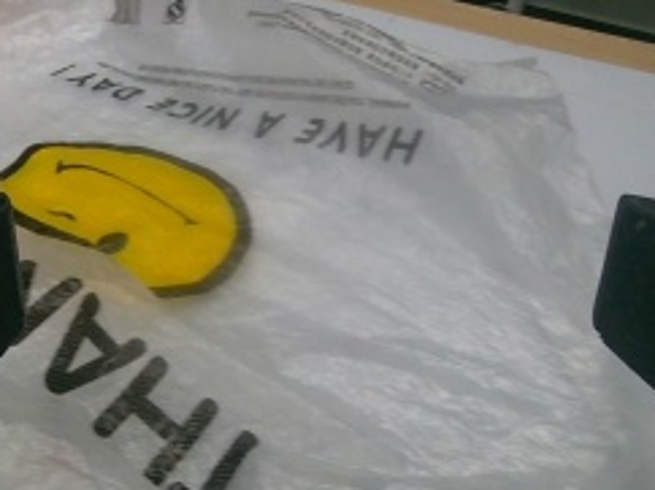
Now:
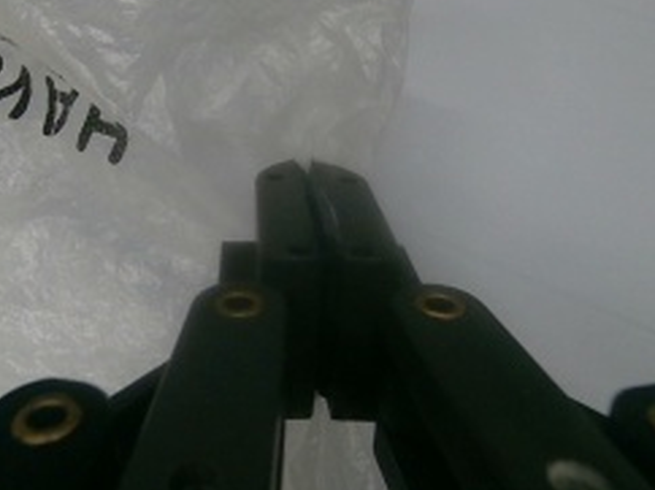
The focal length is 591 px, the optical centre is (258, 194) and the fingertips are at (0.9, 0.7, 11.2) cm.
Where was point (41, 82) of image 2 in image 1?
[355, 127]
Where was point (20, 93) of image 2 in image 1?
[339, 136]
